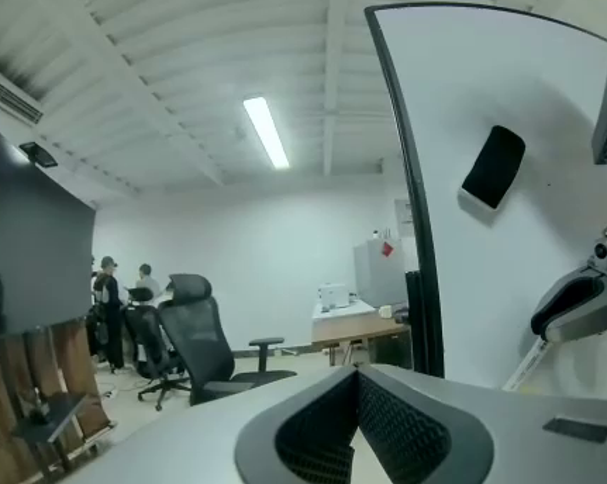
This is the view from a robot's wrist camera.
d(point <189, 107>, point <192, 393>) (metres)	2.55
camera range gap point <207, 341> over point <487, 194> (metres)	1.02
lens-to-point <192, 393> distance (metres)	0.95
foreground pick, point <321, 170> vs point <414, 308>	point <414, 308>
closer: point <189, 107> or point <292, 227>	point <189, 107>
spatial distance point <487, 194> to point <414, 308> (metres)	0.16
